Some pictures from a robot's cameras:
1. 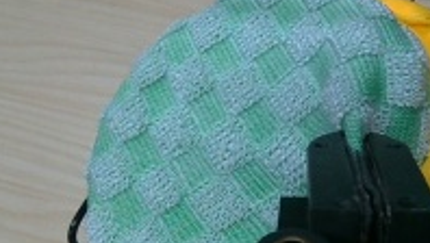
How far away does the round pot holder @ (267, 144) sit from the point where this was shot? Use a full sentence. In camera coordinates, the round pot holder @ (267, 144) has a depth of 10.9 cm.
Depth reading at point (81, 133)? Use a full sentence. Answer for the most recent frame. Point (81, 133) sits 30.9 cm from the camera.
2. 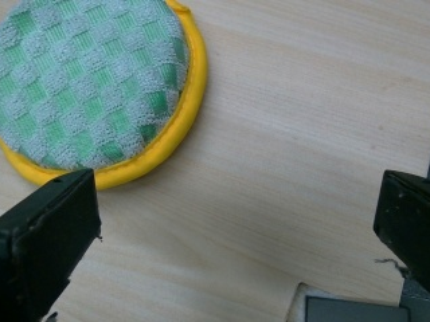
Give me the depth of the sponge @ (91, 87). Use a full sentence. The estimated depth of the sponge @ (91, 87) from the camera is 13.9 cm.
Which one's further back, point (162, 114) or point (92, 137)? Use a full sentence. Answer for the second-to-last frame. Comparing how far point (162, 114) and point (92, 137) are from the camera, the farther is point (92, 137).
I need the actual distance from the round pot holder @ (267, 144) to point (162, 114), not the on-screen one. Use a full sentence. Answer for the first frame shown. The distance from the round pot holder @ (267, 144) to point (162, 114) is 3.4 cm.
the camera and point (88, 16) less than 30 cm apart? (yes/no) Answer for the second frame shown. yes
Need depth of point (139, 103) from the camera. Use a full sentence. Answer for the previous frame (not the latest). Along the camera's viewing axis, point (139, 103) is 13.6 cm out.
